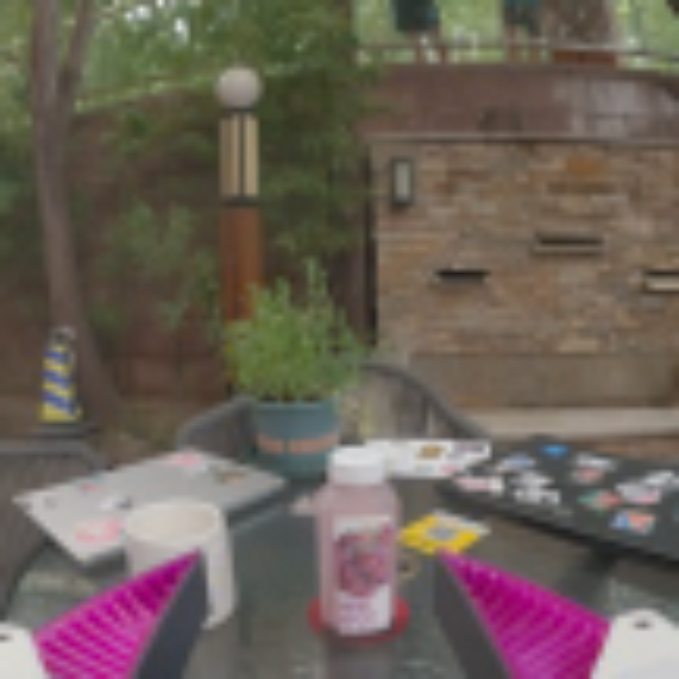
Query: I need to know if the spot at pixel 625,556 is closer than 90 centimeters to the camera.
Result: Yes.
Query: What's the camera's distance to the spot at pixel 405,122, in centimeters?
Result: 326 centimeters.
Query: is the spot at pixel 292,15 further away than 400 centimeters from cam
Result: No.
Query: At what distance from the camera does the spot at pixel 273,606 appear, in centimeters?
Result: 45 centimeters.
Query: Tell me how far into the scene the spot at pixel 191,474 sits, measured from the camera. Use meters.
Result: 0.73 meters.
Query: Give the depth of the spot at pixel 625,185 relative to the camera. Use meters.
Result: 3.22 meters.
